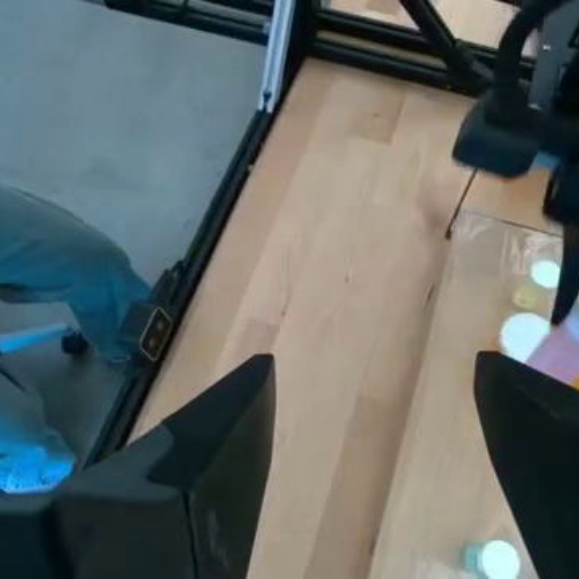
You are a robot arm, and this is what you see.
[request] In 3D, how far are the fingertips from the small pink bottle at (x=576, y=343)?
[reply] approximately 0.190m
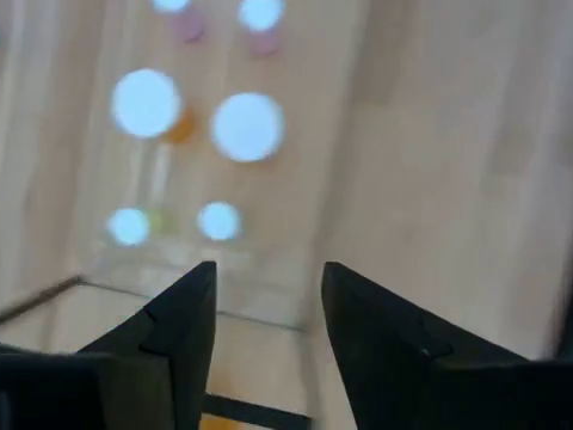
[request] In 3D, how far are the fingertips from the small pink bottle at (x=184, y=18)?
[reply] approximately 0.267m
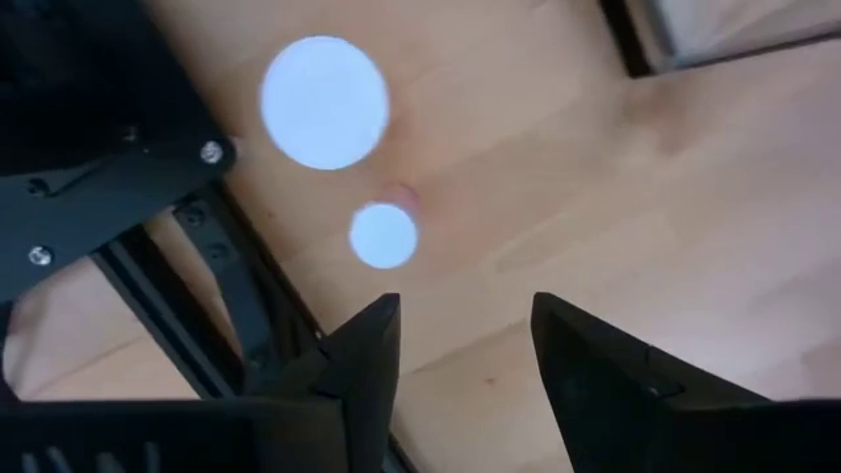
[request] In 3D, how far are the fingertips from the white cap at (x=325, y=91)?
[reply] approximately 0.090m
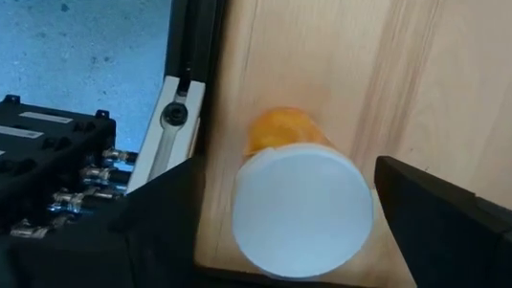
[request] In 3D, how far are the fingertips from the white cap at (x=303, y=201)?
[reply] approximately 0.018m
